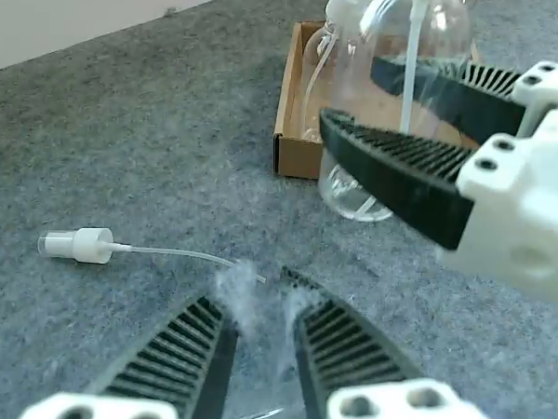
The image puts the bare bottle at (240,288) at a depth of 11.3 cm.
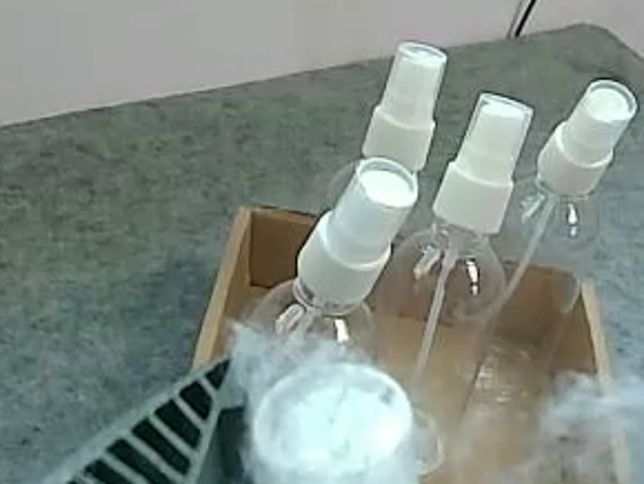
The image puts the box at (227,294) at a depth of 38.9 cm.
